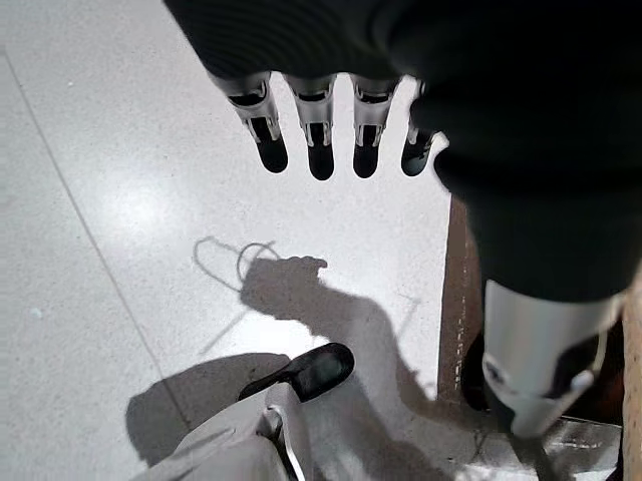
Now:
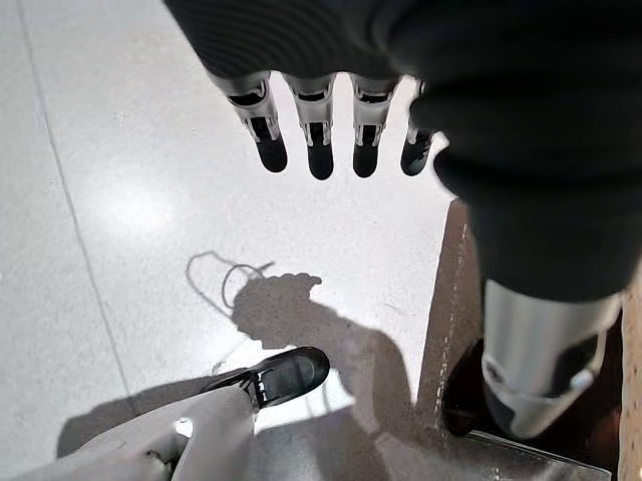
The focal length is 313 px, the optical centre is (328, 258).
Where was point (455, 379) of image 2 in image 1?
[471, 360]
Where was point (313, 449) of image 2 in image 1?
[348, 433]
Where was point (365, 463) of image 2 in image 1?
[396, 440]
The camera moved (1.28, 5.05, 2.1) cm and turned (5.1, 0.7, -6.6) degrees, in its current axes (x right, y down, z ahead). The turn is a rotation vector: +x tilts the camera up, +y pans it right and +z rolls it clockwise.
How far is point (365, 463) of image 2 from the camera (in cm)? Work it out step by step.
Same point in image 1: (396, 440)
Lens distortion: small
With the camera's turn undone = (396, 440) rotated by (-5.1, -0.7, 6.6) degrees = (372, 486)
Disparity in y = 486 - 463 = 23 px
Pixels from centre = 486 - 258 = 228 px
Depth = (focal length · move down - pixels from centre · move ahead) / disparity = (313 · 5.05 - 228 · 2.1) / 23 = (1580.65 - 478.8) / 23 = 1101.85 / 23 = 47.9 cm
